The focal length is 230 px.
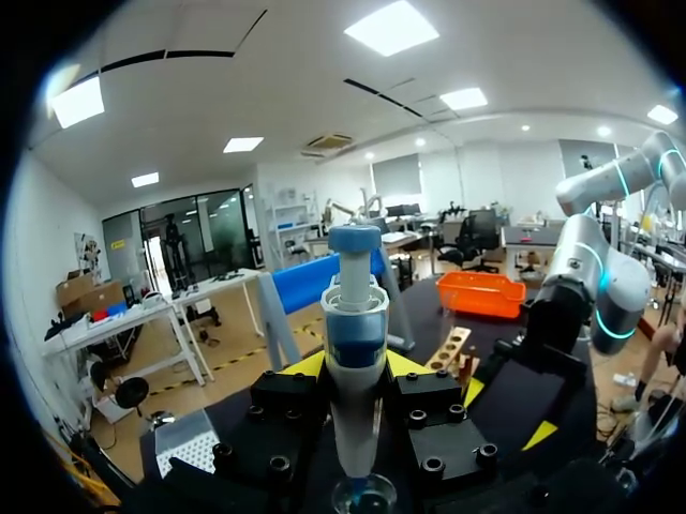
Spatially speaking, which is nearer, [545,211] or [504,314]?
[504,314]

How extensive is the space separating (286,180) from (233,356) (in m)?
4.141

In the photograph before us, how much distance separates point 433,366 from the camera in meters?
0.347

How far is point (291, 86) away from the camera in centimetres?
180.1

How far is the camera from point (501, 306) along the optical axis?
0.570 m

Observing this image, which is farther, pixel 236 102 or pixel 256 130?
pixel 256 130

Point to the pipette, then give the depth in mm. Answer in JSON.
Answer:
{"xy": [354, 343], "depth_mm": 74}

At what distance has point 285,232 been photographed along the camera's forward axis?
15.565ft

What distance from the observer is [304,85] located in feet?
6.046

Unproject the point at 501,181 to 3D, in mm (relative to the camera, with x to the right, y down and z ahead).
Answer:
(3206, -1901, 3976)

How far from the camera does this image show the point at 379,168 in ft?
20.030

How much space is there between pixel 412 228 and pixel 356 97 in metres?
3.709

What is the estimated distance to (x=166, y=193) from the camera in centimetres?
380.6

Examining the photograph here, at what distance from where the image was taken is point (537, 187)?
3456 mm

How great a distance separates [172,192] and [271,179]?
2592mm

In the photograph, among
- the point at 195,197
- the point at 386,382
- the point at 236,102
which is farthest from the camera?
the point at 195,197

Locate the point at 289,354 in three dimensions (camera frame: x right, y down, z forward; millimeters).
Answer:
(-99, 133, 323)

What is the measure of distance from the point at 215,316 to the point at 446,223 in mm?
4040

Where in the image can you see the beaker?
[363, 496]
